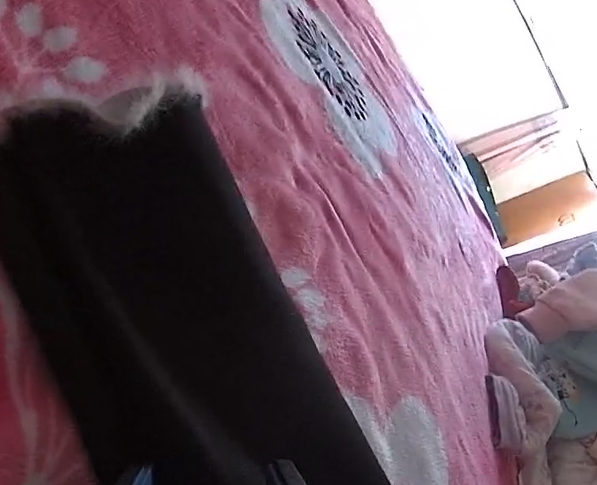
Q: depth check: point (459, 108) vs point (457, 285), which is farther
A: Point (459, 108).
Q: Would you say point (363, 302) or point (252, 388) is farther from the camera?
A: Point (363, 302).
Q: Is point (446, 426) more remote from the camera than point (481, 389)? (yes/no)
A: No.
